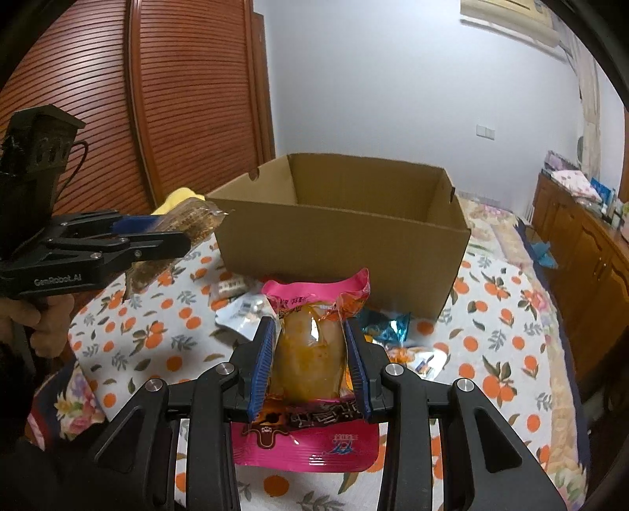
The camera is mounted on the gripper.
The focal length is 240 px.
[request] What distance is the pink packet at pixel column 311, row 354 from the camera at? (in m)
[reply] approx. 0.10 m
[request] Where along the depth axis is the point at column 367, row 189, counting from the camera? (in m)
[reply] approx. 0.43 m
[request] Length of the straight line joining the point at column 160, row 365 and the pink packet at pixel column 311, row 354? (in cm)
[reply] approx. 23 cm
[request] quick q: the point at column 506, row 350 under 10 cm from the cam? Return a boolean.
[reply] false
